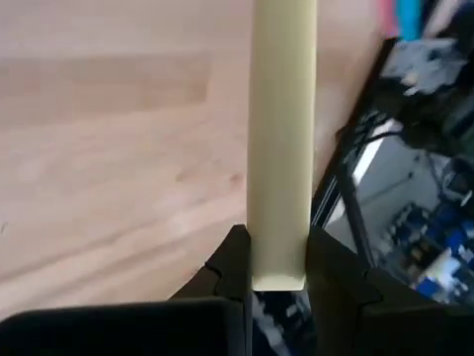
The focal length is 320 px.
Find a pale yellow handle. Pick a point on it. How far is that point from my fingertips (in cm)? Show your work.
Where the fingertips would meet: at (277, 237), depth ≈ 11.0 cm
Pale yellow handle: at (283, 34), depth ≈ 8.9 cm
Forward = object depth − fingertip depth = 8.9 − 11.0 = -2.1 cm
Right of the fingertips ≈ 0.0 cm
Down from the fingertips ≈ -6.0 cm
Total distance = √(forward² + right² + down²) = √((-2.1)² + 0.0² + (-6.0)²) = 6.4 cm
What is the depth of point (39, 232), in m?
0.27
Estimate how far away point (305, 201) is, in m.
0.09
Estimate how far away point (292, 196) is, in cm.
9.3
